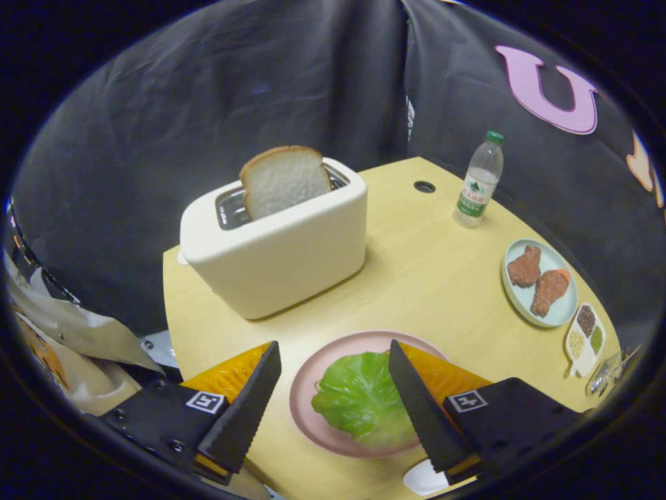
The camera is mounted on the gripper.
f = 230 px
[request] Camera-to-pale yellow wooden table near x=420, y=278 range?
(a) 71 cm
(b) 149 cm
(c) 34 cm
[reply] (c)
[request] From this vantage point, how far off is the cream toaster near x=277, y=250?
(a) 43 cm
(b) 22 cm
(c) 11 cm
[reply] (b)
[request] From the camera, how far is the spot at x=393, y=100?
(a) 181 cm
(b) 101 cm
(c) 56 cm
(d) 325 cm
[reply] (c)
[request] How do the spot at x=261, y=111 and the pink plate near x=309, y=379 compare, which is closer to the camera?
(a) the spot at x=261, y=111
(b) the pink plate near x=309, y=379
[reply] (b)
